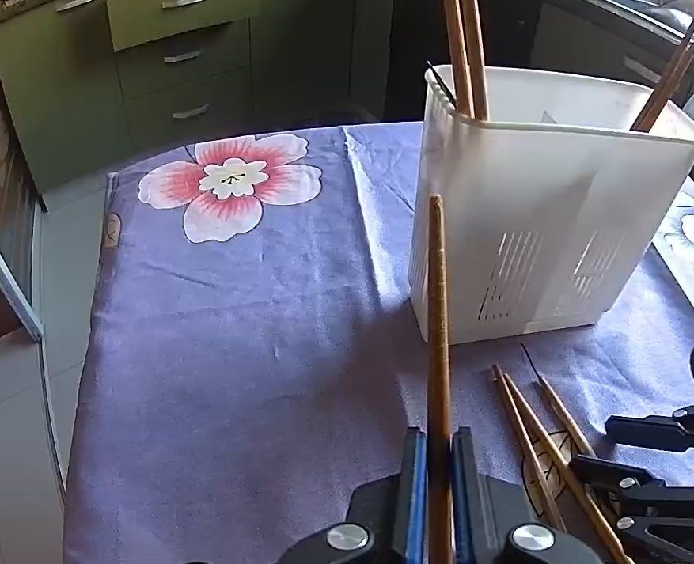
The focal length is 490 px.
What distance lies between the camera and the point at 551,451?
9.54 inches

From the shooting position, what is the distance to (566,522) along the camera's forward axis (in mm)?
213

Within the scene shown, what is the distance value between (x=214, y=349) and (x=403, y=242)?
15.9 centimetres

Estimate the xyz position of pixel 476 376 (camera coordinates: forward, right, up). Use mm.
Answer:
(281, 77, -57)

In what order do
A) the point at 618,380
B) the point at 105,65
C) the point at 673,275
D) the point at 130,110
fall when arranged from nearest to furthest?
the point at 618,380 → the point at 673,275 → the point at 105,65 → the point at 130,110

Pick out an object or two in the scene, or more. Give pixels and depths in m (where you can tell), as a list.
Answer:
- single brown wooden chopstick [437, 313]
- purple floral-clothed bench [249, 345]: 0.300 m

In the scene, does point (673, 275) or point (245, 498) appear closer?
point (245, 498)

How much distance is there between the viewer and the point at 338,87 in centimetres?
186.2

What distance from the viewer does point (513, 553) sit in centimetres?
6.8

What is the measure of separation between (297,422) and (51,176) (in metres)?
1.719

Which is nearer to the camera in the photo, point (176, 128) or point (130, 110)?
point (130, 110)

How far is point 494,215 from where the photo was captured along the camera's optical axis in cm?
21.6

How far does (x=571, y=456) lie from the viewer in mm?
243

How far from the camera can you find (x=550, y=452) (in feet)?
0.796

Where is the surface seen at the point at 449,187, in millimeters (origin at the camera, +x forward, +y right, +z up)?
(209, 44, 42)

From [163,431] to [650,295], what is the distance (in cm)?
35.9

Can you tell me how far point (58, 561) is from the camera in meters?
0.797

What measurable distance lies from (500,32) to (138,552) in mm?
1224
